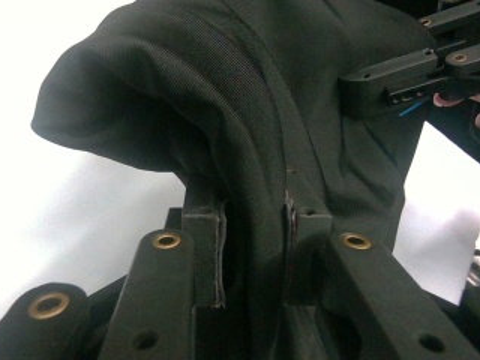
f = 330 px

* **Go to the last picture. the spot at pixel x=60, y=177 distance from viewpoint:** 22.4 centimeters
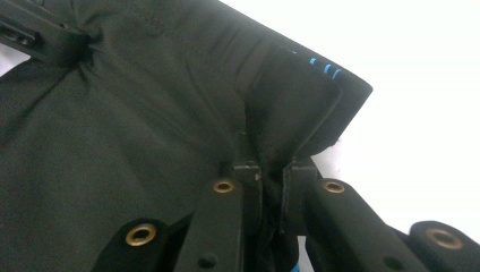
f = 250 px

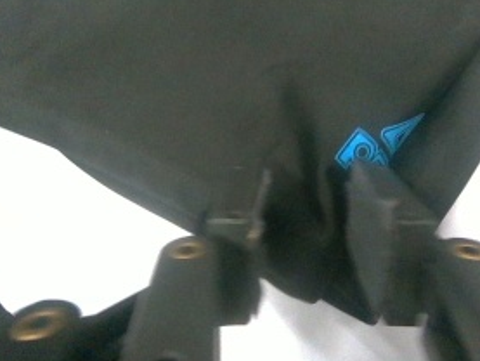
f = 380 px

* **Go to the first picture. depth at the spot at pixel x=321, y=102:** 16.3 centimeters
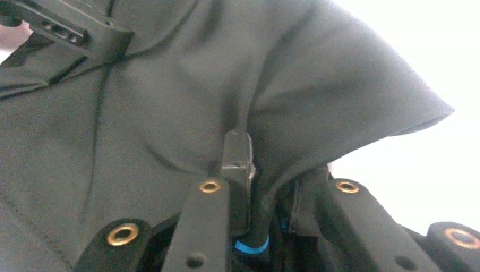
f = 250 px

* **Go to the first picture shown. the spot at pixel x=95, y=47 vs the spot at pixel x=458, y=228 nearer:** the spot at pixel x=95, y=47
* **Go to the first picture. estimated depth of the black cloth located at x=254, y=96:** 8.1 centimeters
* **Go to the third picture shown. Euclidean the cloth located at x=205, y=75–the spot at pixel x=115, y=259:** 7.2 centimeters
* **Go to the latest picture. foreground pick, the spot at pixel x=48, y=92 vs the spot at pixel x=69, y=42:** the spot at pixel x=69, y=42
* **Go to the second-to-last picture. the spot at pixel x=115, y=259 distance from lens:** 13.3 centimeters
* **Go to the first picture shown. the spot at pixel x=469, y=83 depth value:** 15.7 centimeters
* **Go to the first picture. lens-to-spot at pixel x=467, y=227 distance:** 36.3 centimeters
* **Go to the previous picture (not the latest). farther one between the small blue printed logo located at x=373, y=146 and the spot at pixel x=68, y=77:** the spot at pixel x=68, y=77
